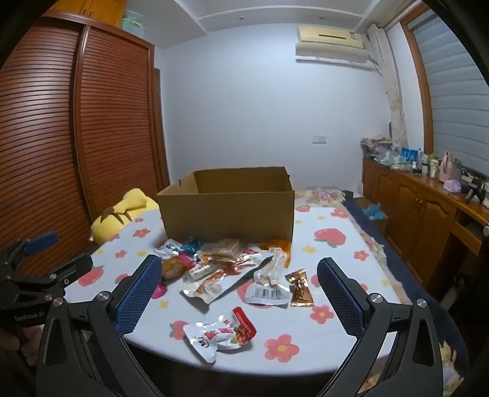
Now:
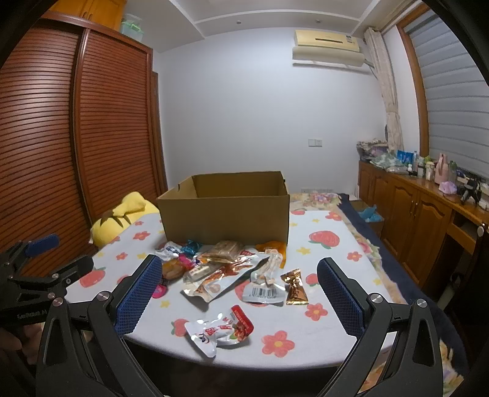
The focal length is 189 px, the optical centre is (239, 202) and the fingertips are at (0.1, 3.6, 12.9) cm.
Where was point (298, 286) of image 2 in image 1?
[303, 287]
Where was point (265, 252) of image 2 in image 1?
[269, 251]
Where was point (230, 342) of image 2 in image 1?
[231, 346]
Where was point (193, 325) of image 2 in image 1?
[192, 328]
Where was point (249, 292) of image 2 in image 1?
[252, 293]
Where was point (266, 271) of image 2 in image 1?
[270, 271]
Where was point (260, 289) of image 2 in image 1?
[263, 290]
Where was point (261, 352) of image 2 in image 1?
[264, 357]
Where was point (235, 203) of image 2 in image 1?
[238, 199]
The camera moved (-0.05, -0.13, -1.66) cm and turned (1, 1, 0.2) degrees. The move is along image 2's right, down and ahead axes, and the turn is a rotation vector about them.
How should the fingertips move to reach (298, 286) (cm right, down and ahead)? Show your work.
Match in image 1: (303, 287)
Lens distortion: too large to triangulate
Estimated depth ≈ 27.1 cm
Right of the camera ≈ 9.5 cm
Down from the camera ≈ 13.6 cm
Offset = (right, down, depth) - fingertips = (9.5, 13.6, 27.1) - (0.1, 3.6, 12.9) = (9.4, 10.0, 14.2) cm
Between the fingers? no
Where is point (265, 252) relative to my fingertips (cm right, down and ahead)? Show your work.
Match in image 1: (269, 251)
Lens distortion: small
Corrected for the turn = (269, 251) rotated by (-1, -1, -0.2) degrees = (266, 254)
Disparity in y = 254 - 252 = 2 px, too small to triangulate
Estimated depth ≈ 37.3 cm
Right of the camera ≈ 5.3 cm
Down from the camera ≈ 10.3 cm
Offset = (right, down, depth) - fingertips = (5.3, 10.3, 37.3) - (0.1, 3.6, 12.9) = (5.2, 6.7, 24.4) cm
Between the fingers? no
